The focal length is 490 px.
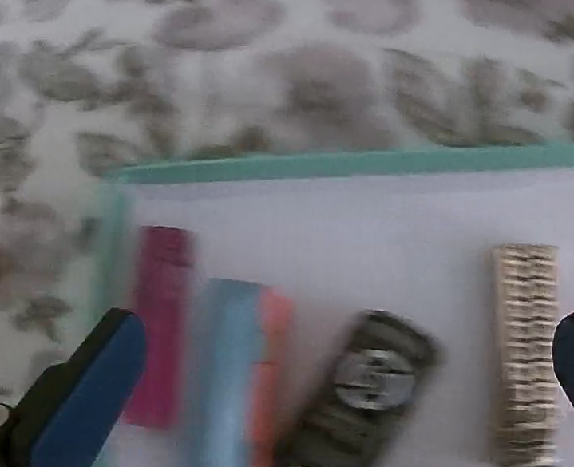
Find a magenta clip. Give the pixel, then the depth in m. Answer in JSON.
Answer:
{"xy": [163, 326], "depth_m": 0.184}

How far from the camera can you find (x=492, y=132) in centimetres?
19.0

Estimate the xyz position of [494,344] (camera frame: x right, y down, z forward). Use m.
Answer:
(0.075, 0.043, 0.166)

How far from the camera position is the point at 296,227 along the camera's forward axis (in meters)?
0.193

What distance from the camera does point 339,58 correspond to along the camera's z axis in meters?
0.209

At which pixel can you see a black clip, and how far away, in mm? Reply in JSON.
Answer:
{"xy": [357, 405], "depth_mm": 144}

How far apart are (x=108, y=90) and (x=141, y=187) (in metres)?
0.076

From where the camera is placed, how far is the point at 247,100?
21.6cm

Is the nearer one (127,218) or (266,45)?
(127,218)

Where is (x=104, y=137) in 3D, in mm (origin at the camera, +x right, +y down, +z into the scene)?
(-92, -45, 229)

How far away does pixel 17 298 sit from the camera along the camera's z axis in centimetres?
21.4

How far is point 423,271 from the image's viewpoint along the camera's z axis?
0.589 ft

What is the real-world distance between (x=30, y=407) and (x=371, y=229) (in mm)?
141

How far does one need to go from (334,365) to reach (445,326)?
1.86 inches

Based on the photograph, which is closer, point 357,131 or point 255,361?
point 255,361

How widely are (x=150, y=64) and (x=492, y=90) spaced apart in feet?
0.538

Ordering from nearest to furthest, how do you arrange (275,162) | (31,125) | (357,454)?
(357,454) < (275,162) < (31,125)

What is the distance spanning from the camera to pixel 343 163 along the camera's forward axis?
0.174 metres

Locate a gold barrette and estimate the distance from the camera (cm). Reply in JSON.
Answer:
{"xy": [526, 354], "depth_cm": 15.0}

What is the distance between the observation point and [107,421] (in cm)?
9.1
